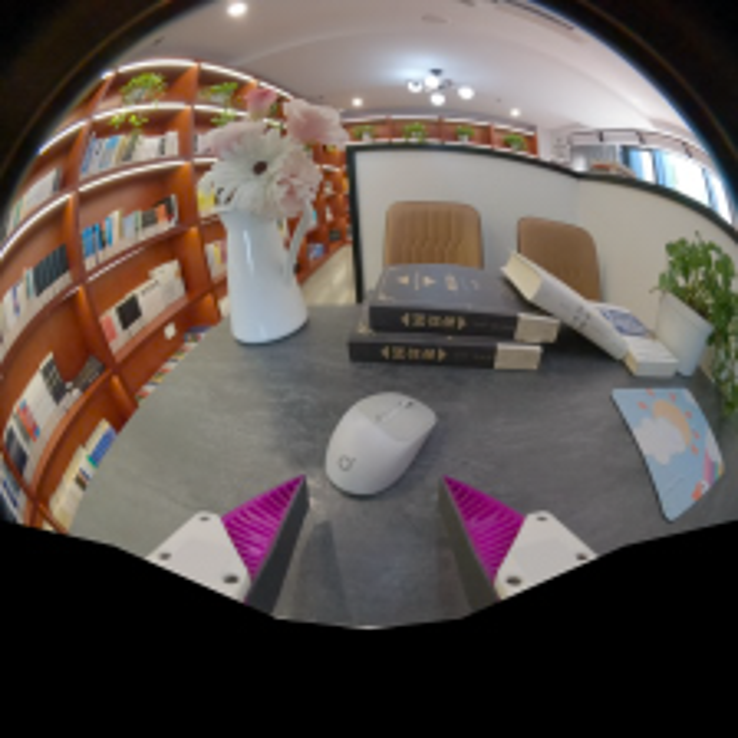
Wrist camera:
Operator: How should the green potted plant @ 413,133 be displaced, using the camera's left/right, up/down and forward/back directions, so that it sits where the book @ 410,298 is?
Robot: Left by 60.0 cm / down by 340.5 cm / back by 282.5 cm.
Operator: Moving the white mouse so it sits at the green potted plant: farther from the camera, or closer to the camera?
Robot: Farther.
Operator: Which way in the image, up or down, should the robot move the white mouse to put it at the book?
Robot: Up.
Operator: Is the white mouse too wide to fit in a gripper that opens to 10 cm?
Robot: No.
